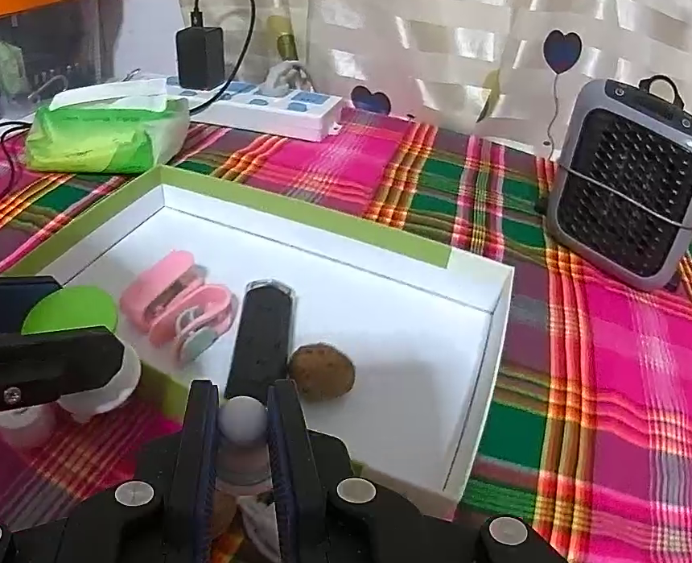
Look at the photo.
The spot at 405,126 lies at roughly 520 mm from the camera.
Seen from the camera, the spot at 555,136 lies further off than the spot at 471,329 by about 213 mm.
As far as I can tell, the spot at 36,281 is 139 mm from the camera.
The spot at 47,511 lies at roughly 159 mm from the camera.
The spot at 339,528 appears at a camera distance of 76 mm.
